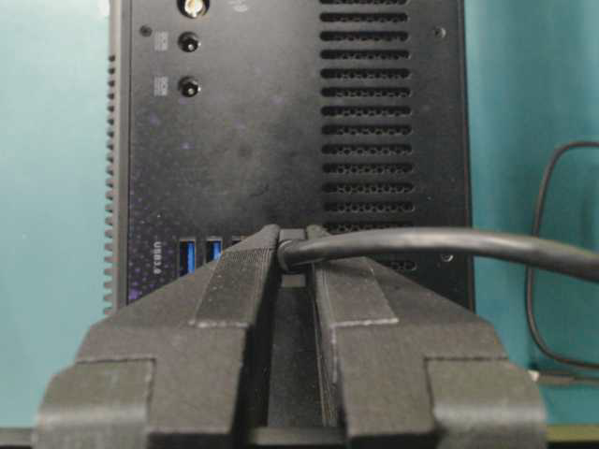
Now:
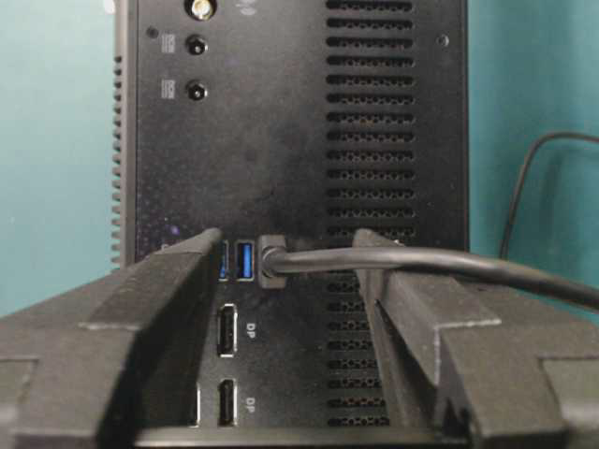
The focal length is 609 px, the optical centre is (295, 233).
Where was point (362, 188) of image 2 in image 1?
[360, 183]
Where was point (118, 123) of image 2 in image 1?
[111, 122]
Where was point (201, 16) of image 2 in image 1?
[194, 14]
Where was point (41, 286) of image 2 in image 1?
[52, 303]
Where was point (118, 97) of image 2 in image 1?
[111, 96]
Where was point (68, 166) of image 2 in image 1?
[80, 182]
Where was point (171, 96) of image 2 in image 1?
[164, 93]
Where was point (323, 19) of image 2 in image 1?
[316, 13]
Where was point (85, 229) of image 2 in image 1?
[96, 245]
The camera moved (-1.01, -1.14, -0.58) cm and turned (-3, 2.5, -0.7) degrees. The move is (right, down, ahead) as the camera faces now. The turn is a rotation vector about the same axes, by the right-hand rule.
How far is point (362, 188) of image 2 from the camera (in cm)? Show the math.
In image 1: (360, 183)
Lens distortion: small
With the camera's turn undone = (360, 183) rotated by (3, -2.5, 0.7) degrees = (334, 152)
Shift in y = 152 - 188 = -36 px
Pixels from centre = 152 - 233 = -81 px
Depth = (focal length × move down - pixels from centre × move ahead) / shift = (609 × (-1.14) - (-81) × (-0.58)) / (-36) = (-694.26 - 46.98) / (-36) = -741.24 / (-36) = 20.6 cm
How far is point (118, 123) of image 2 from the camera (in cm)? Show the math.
In image 1: (111, 122)
Lens distortion: small
With the camera's turn undone = (111, 122) rotated by (3, -2.5, 0.7) degrees = (81, 84)
Shift in y = 84 - 123 = -39 px
Pixels from centre = 84 - 233 = -149 px
Depth = (focal length × move down - pixels from centre × move ahead) / shift = (609 × (-1.14) - (-149) × (-0.58)) / (-39) = (-694.26 - 86.42) / (-39) = -780.68 / (-39) = 20.0 cm
